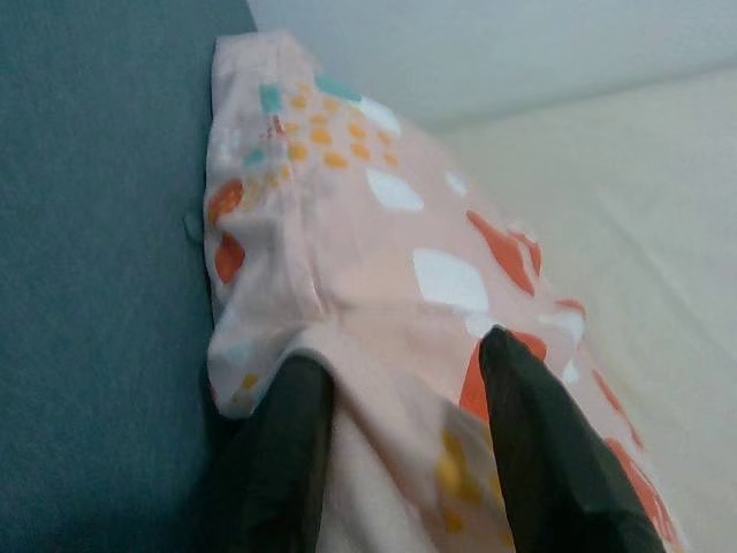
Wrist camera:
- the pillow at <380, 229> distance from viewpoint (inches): 8.5
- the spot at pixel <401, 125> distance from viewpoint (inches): 13.3
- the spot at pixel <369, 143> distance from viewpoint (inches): 11.7
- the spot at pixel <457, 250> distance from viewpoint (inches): 8.9
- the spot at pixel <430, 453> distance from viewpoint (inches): 3.6
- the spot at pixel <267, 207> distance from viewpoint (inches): 9.3
